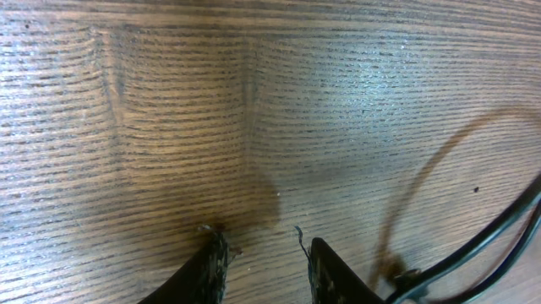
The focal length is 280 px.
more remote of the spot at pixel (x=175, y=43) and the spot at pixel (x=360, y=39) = the spot at pixel (x=360, y=39)
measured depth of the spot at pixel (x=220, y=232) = 9.6 centimetres
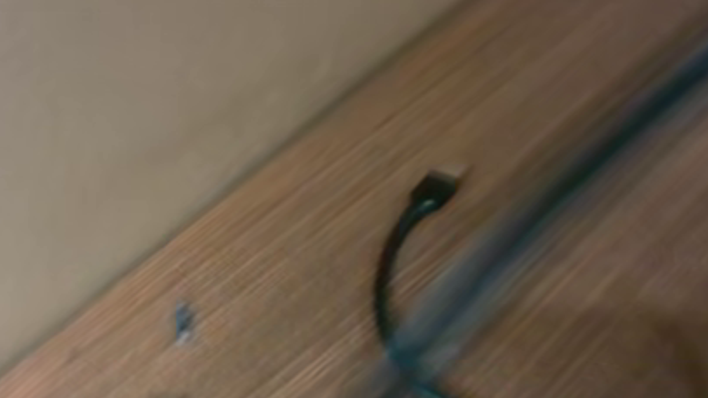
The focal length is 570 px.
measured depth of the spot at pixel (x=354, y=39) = 31.1 centimetres
